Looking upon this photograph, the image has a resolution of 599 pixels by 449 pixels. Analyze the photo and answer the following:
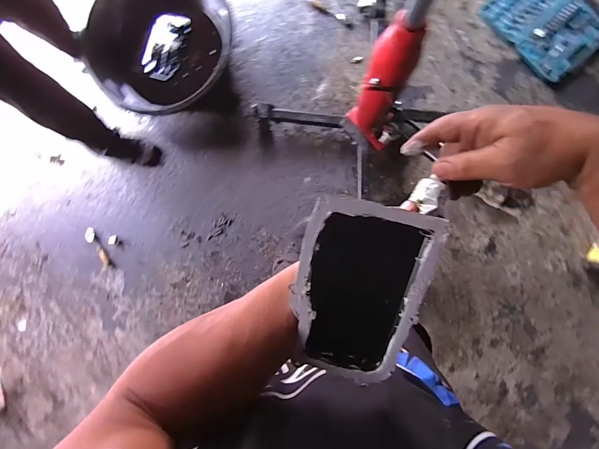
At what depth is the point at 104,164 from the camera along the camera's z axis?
1.428m

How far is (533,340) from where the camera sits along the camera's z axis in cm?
125.1

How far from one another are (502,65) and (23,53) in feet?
5.952

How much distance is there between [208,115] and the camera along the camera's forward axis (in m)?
1.313

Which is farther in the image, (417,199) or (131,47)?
(131,47)

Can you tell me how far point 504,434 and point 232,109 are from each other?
1.574m

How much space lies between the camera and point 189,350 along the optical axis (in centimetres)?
30.9

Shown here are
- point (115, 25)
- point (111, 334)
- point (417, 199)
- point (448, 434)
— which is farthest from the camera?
point (111, 334)

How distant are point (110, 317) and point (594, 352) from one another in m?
1.834

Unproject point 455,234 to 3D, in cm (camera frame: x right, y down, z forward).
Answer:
(59.1, 3.5, 127.8)

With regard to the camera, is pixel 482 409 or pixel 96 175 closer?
pixel 482 409

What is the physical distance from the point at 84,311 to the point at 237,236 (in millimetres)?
728

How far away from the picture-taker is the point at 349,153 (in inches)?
50.38

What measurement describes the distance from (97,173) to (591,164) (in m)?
1.592

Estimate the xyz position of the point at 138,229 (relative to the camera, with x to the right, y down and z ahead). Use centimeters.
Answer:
(-67.1, 1.9, 135.7)

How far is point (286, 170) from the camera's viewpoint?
1335mm

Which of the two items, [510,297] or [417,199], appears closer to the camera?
[417,199]

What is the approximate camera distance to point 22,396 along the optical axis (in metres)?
1.416

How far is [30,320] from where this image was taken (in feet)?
4.587

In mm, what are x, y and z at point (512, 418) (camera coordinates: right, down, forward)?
(760, 692, 1247)

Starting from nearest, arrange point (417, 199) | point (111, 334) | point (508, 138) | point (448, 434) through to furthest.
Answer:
1. point (508, 138)
2. point (417, 199)
3. point (448, 434)
4. point (111, 334)

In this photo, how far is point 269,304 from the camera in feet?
1.054

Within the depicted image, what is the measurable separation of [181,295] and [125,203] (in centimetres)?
45.5
